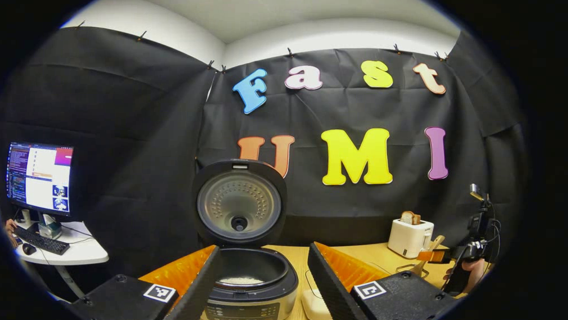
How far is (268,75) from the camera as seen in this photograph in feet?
3.561

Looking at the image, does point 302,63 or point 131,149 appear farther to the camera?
point 302,63

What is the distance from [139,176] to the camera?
70.4cm

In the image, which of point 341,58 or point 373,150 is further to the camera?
point 341,58

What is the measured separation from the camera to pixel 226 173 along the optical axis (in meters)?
0.362

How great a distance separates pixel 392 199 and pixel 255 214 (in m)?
0.643

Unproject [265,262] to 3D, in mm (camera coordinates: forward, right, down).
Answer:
(365, -38, 279)

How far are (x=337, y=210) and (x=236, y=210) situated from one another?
0.525 m

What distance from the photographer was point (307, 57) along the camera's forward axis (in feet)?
3.372

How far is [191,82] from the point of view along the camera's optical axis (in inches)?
40.74

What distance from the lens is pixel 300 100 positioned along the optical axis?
964mm

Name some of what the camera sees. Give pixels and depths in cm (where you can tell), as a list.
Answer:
- lit monitor (39, 177)
- cooker (248, 300): 18.3 cm
- spoon (433, 246)

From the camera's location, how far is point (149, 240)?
2.156 ft

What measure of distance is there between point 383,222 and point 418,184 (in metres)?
0.266

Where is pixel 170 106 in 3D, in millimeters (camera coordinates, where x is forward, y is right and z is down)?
(891, -673, -390)

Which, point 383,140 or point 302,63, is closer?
point 383,140

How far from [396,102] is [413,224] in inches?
26.32

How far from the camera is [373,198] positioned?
72.7 centimetres
